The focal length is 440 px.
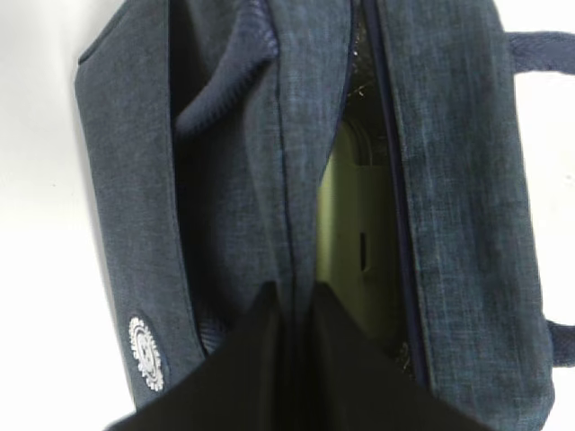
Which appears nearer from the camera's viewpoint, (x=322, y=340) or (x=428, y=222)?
(x=322, y=340)

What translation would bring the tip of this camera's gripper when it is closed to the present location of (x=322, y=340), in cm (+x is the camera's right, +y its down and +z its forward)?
(0.5, -0.5, -3.5)

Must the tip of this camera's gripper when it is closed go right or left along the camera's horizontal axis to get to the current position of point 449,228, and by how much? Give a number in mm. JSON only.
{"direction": "right", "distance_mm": 42}

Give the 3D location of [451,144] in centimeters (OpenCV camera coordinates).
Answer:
(4.5, -1.6, 12.2)

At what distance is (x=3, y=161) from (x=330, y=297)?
0.523 ft

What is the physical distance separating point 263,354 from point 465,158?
3.08 inches

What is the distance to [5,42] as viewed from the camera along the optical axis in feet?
0.62

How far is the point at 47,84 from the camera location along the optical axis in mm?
196

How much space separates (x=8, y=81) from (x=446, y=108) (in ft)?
0.58

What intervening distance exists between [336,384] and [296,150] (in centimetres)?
4.9

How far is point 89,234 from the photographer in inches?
7.94

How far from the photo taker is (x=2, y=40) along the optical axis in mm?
188

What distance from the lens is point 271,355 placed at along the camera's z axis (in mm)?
82

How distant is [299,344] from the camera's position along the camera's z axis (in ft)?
0.32

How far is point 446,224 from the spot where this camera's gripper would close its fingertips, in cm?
4.8

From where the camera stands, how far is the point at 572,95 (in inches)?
12.21

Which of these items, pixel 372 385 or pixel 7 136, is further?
pixel 7 136

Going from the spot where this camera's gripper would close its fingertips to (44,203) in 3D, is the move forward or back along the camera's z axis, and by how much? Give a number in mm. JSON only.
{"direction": "forward", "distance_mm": 74}

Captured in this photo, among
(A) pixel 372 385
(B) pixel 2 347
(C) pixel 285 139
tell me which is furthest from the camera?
(B) pixel 2 347

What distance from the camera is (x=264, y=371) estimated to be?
75mm

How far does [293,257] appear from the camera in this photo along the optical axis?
100 millimetres

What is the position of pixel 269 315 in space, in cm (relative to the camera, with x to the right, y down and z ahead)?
(-0.4, 2.5, 9.5)

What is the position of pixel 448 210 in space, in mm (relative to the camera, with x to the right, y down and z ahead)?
(44, 3, 122)

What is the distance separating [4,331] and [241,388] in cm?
16.5

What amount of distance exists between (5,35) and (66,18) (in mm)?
26

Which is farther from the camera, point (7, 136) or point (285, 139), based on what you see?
point (7, 136)

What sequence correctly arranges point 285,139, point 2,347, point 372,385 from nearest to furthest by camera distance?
point 372,385, point 285,139, point 2,347
